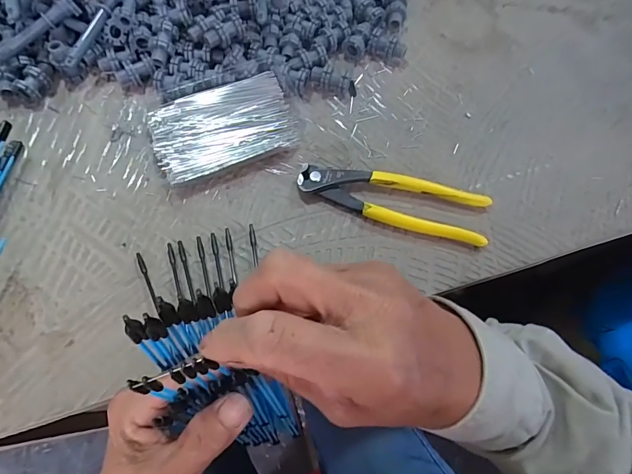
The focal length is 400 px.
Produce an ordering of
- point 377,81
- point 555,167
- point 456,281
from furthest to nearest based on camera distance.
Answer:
point 377,81, point 555,167, point 456,281

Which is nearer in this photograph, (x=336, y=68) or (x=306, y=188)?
(x=306, y=188)

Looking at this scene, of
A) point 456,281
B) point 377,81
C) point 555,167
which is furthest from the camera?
point 377,81

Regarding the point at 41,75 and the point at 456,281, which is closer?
the point at 456,281

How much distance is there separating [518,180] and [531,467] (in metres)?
0.241

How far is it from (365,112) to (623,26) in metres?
0.307

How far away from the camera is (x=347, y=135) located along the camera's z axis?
37.9cm

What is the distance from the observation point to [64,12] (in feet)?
1.218

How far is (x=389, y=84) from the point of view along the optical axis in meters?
0.402

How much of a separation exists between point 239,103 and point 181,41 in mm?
88

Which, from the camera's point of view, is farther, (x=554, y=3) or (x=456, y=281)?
(x=554, y=3)

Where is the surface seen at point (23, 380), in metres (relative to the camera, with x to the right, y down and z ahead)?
(-0.217, 0.106, 0.293)

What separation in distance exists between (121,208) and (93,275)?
62 millimetres

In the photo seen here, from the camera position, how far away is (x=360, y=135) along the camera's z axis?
1.245ft

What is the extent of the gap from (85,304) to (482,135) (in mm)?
381

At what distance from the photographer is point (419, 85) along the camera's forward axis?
1.318 feet

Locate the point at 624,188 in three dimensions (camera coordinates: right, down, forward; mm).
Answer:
(280, -44, 361)

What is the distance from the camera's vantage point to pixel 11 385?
0.292 m

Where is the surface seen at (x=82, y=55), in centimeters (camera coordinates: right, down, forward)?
(-21.8, -17.0, 37.2)

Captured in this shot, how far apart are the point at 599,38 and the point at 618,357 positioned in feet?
1.127

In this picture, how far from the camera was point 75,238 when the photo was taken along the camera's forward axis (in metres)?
0.336

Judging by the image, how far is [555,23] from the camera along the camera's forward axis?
43.1cm

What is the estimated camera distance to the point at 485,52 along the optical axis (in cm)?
42.2
